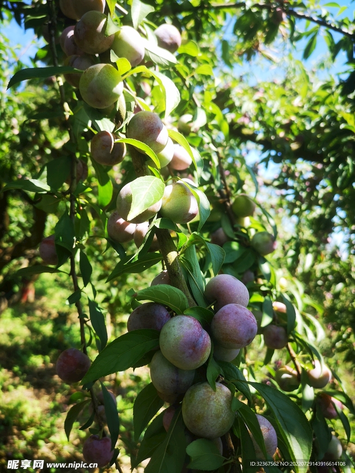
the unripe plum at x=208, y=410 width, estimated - 4 cm
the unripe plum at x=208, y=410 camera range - 31 cm
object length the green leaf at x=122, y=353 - 7 cm
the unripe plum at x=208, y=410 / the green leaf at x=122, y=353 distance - 8 cm
